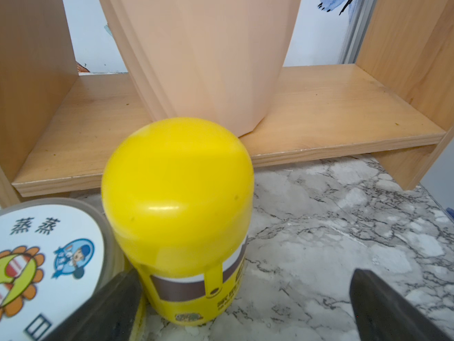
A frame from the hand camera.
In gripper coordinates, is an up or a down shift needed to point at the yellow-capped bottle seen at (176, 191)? Shift up.
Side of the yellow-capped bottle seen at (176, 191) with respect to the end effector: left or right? Left.
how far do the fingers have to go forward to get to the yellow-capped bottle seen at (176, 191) About 13 mm along the axis.
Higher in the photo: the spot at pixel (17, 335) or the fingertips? In the photo, the fingertips appear higher than the spot at pixel (17, 335).
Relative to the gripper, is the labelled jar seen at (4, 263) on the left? Yep.
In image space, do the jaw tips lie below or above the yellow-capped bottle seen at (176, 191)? The jaw tips appear below the yellow-capped bottle seen at (176, 191) in the camera image.
